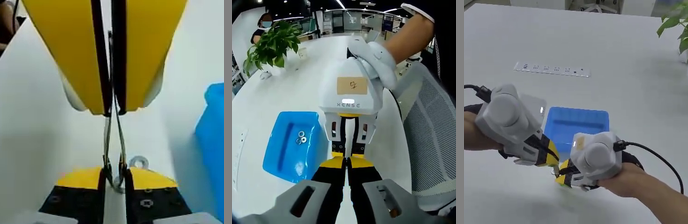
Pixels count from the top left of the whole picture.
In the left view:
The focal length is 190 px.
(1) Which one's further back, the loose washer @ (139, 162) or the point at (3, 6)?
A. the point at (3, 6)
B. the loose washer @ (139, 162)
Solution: A
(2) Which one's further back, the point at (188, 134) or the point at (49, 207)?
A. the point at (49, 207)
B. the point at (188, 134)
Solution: B
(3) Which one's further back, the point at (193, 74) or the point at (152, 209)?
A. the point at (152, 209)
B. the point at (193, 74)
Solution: B
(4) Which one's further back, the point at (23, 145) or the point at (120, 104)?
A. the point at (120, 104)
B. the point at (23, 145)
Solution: B
